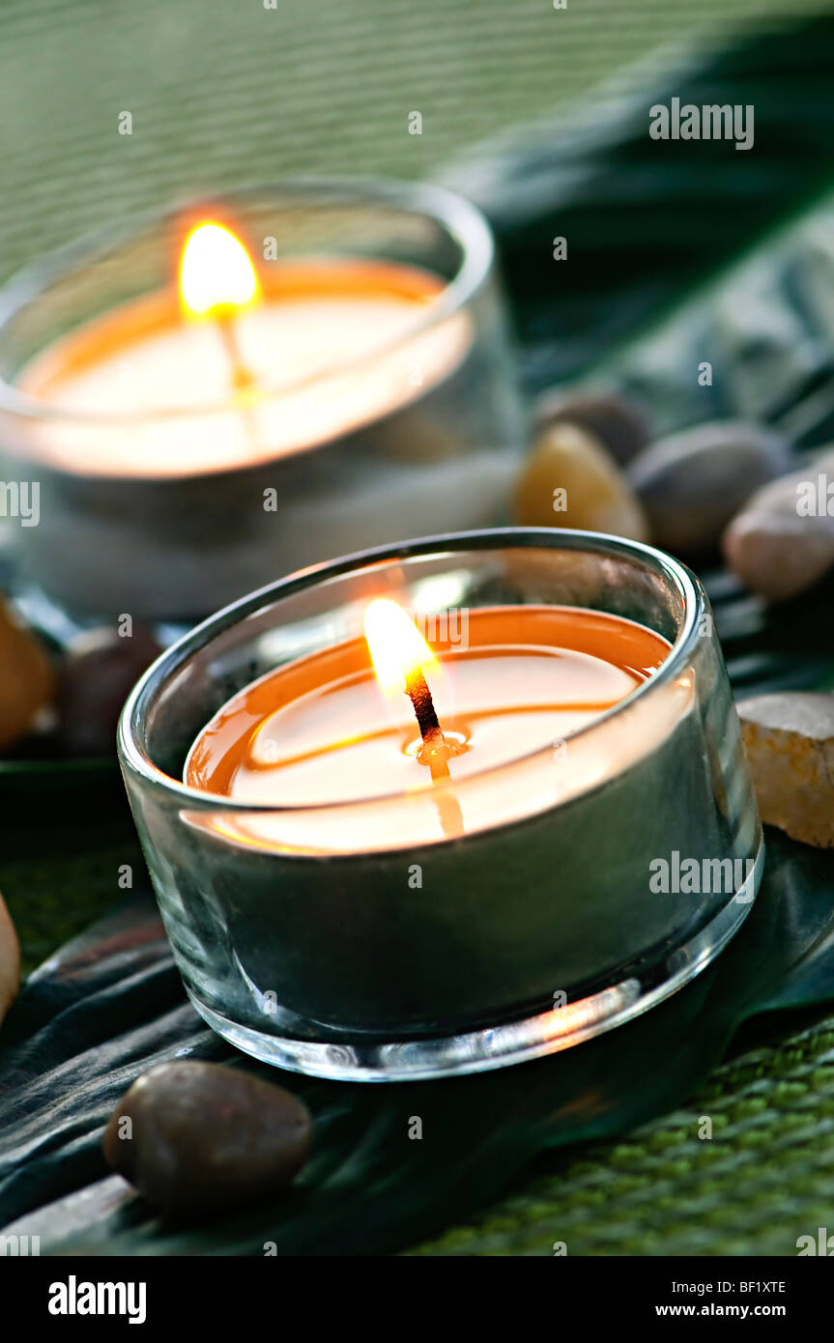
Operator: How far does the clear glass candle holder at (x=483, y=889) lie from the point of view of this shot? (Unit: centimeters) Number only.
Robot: 23.3
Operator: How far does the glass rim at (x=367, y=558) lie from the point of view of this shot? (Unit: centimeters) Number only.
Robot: 27.7
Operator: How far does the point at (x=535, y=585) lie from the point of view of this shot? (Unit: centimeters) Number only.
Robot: 27.7
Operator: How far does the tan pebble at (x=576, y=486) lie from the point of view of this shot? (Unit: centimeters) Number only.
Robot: 33.1
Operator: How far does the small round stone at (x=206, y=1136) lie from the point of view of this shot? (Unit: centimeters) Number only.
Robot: 23.2
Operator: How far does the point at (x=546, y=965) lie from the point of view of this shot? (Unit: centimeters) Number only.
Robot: 23.8
